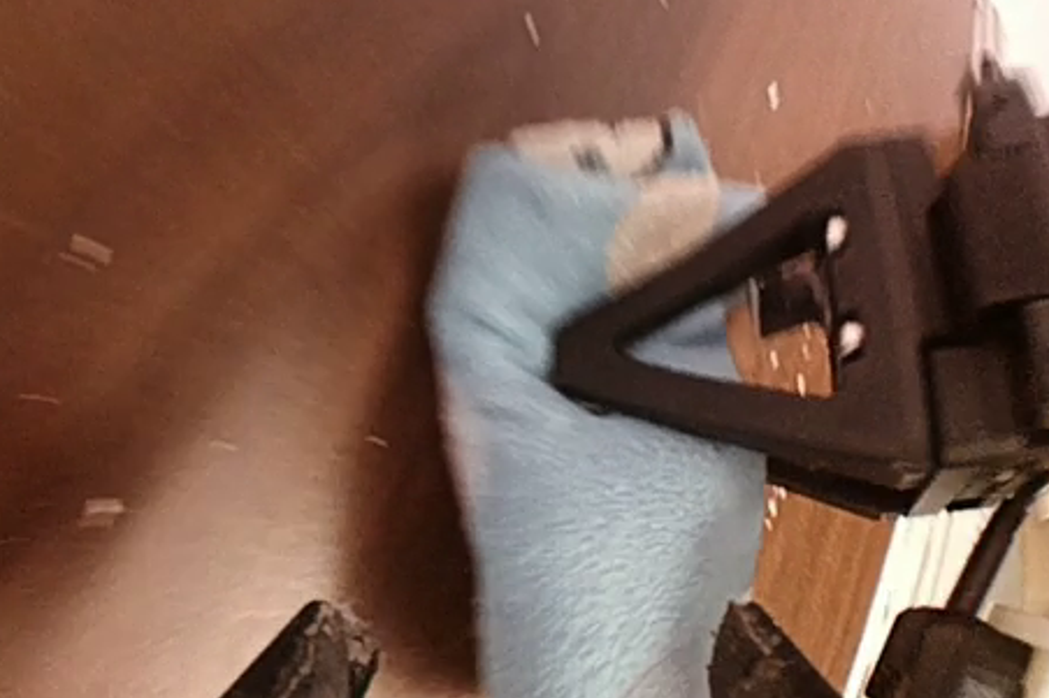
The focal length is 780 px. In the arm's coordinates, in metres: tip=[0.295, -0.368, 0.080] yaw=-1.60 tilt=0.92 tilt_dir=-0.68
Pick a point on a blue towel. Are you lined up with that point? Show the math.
Blue towel: at (613, 527)
Spot straight below the gripper: (312, 565)
Gap right in the picture ≈ 0.044 m
Gap up in the picture ≈ 0.010 m
Picture right, in the arm's axes = (cos(yaw), sin(yaw)) = (cos(-1.60), sin(-1.60)) = (-0.029, -1.000)
Picture up, in the arm's axes = (-sin(yaw), cos(yaw)) = (1.000, -0.029)
Move = gap right · picture right + gap up · picture up = 0.044 · (-0.029, -1.000) + 0.010 · (1.000, -0.029) = (0.009, -0.044) m
Goal = tip + move = (0.295, -0.368) + (0.009, -0.044) = (0.304, -0.412) m
Distance to move = √(0.009² + (-0.044)²) = 0.045 m
Lined up (within 0.02 m)? 0.045 ≥ 0.02, so no
